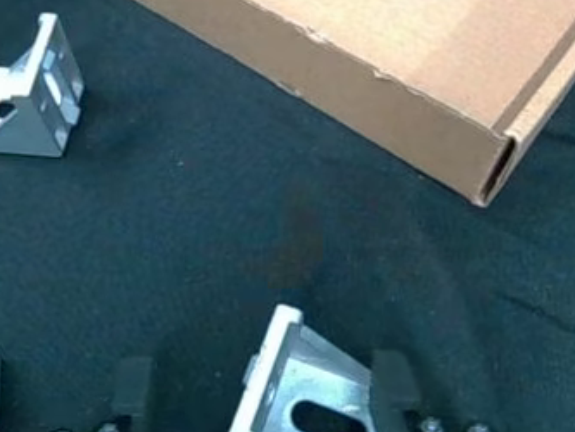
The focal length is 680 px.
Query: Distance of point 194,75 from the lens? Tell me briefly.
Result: Looking through the camera, point 194,75 is about 25.7 cm away.
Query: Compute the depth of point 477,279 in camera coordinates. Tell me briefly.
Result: In this image, the depth of point 477,279 is roughly 22.4 cm.
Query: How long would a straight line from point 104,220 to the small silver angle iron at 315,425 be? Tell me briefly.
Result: The estimated distance from the small silver angle iron at 315,425 to point 104,220 is 9.5 cm.
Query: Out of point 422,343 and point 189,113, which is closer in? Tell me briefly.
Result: Measured from the camera, the closer of point 422,343 and point 189,113 is point 422,343.
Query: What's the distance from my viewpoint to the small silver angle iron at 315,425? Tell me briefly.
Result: The camera sees the small silver angle iron at 315,425 at a depth of 19.9 cm.
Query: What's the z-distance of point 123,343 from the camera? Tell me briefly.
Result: From the lens, point 123,343 is about 21.1 cm away.
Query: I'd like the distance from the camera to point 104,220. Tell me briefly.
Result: In this image, the depth of point 104,220 is roughly 22.9 cm.
